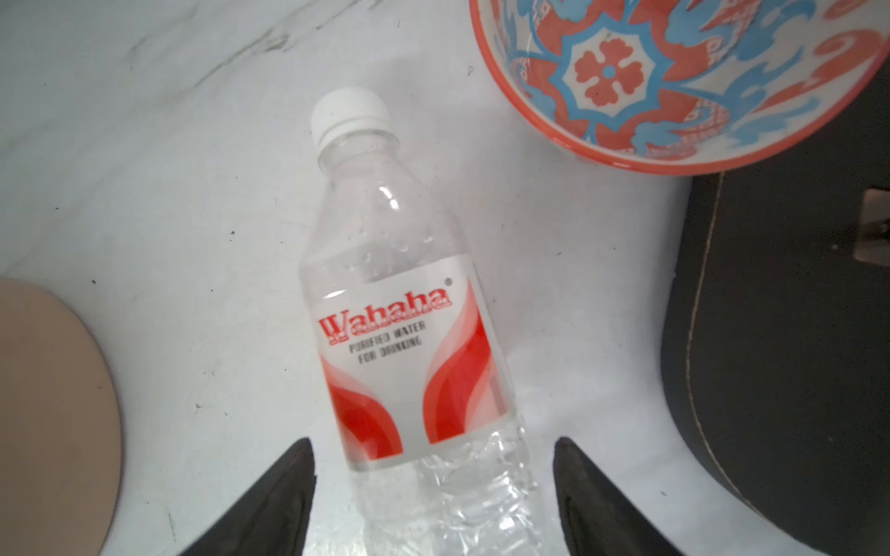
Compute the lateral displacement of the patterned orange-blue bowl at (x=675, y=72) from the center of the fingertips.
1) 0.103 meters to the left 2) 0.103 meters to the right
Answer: 2
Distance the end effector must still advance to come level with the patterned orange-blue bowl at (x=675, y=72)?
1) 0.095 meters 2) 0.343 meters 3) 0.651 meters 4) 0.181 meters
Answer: 1
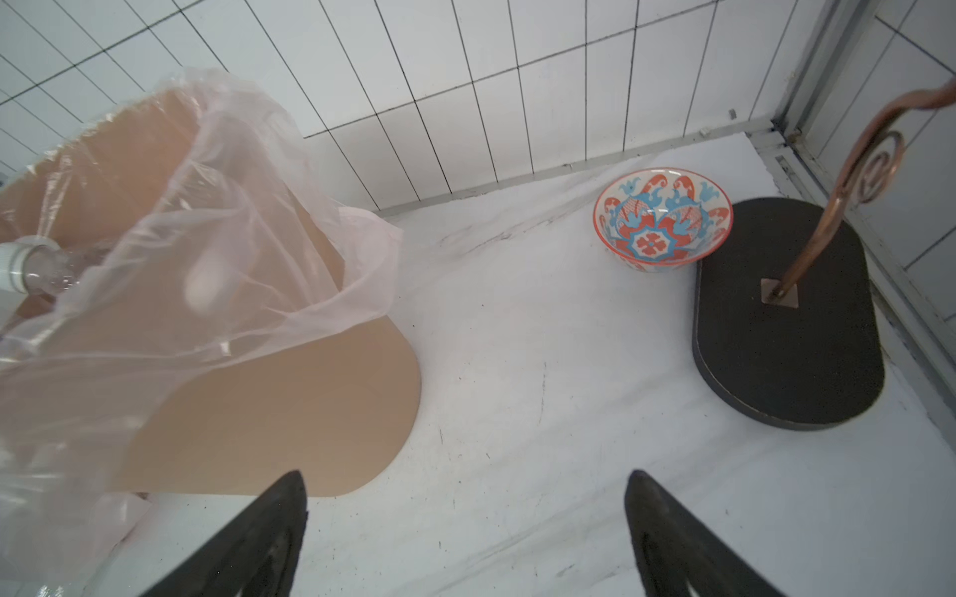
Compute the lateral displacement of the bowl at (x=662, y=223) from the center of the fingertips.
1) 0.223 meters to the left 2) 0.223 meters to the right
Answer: 2
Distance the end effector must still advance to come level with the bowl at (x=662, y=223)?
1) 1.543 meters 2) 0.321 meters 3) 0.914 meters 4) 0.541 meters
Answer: 2
